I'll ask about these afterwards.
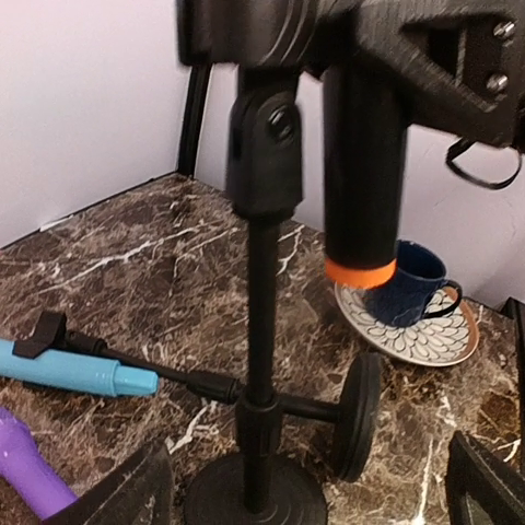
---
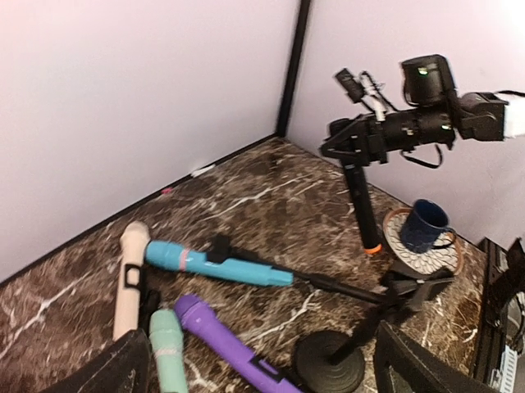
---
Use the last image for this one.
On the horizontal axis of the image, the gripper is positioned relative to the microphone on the right.
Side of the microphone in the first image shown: left.
